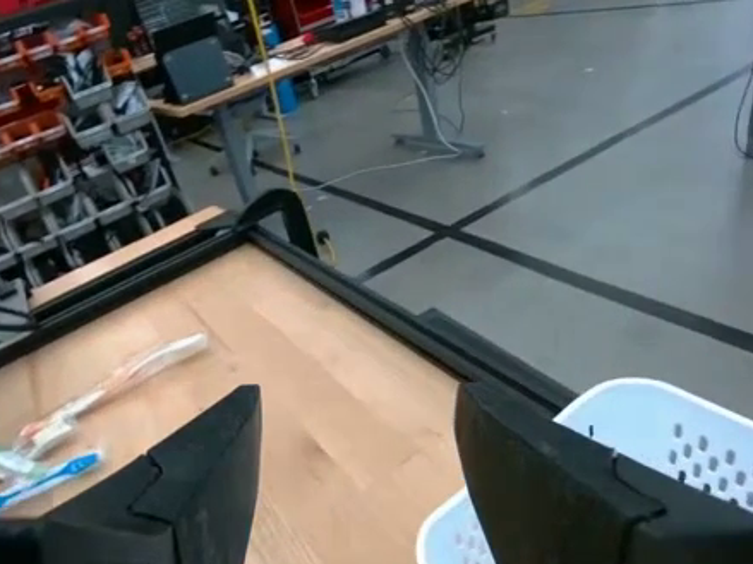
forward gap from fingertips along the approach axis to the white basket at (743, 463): 99 millimetres
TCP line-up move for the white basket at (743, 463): right by 176 millimetres / down by 86 millimetres
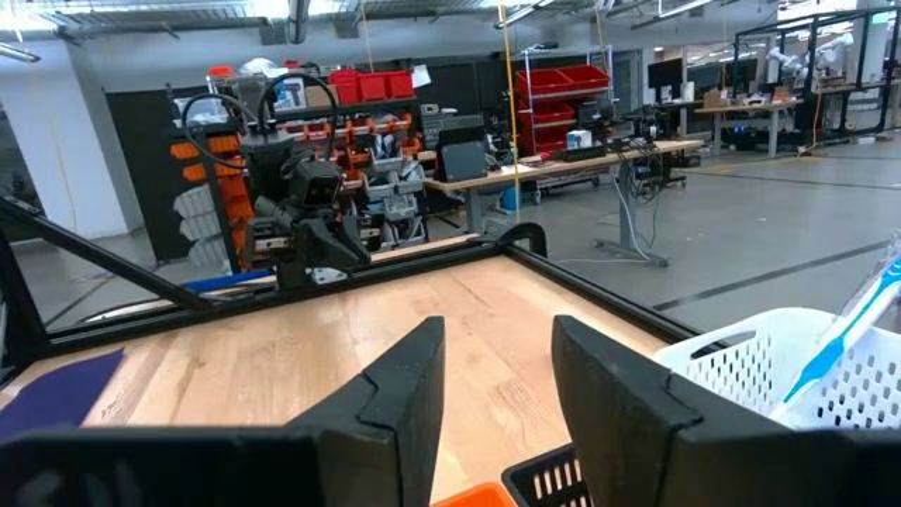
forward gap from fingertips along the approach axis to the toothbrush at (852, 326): 161 millimetres
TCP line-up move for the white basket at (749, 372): right by 202 millimetres / down by 136 millimetres
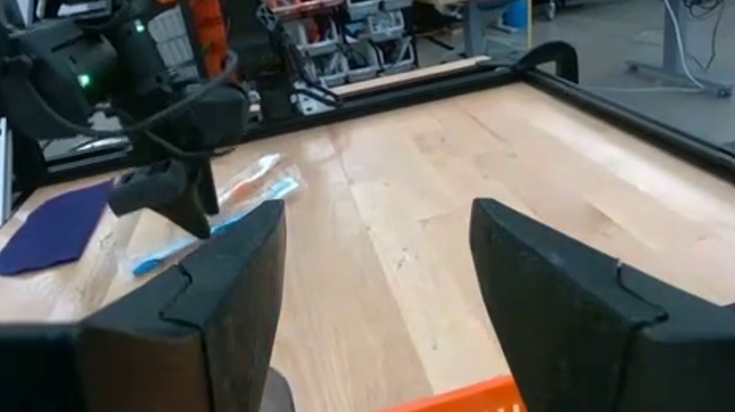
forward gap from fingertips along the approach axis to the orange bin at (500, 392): 71 millimetres
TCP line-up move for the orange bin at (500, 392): right by 64 millimetres / down by 127 millimetres
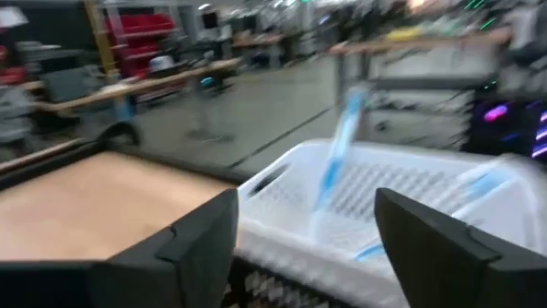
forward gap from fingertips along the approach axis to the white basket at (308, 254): 45 millimetres
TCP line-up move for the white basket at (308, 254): right by 8 millimetres / down by 63 millimetres
